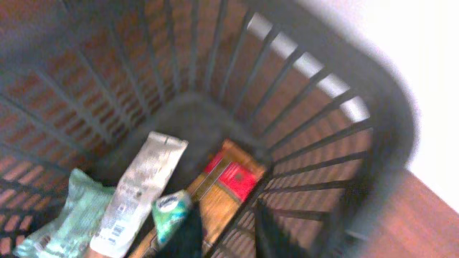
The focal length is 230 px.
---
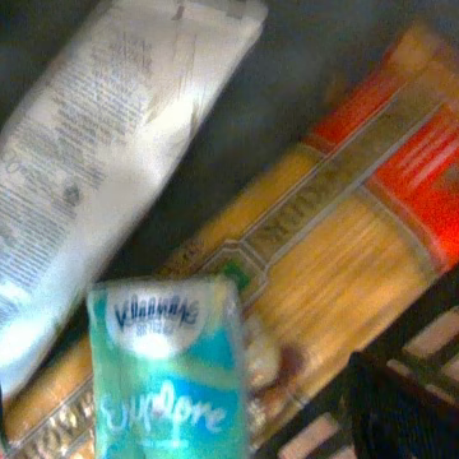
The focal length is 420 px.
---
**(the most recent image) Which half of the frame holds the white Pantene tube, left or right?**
left

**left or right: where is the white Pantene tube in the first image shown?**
left

